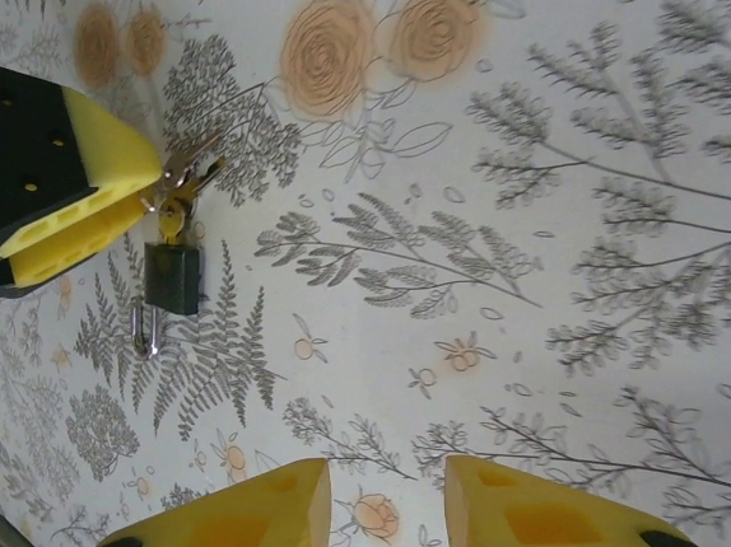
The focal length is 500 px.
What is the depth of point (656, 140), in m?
0.119
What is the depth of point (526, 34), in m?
0.133
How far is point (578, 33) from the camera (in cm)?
12.6
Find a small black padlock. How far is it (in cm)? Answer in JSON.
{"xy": [172, 266], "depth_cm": 20.8}
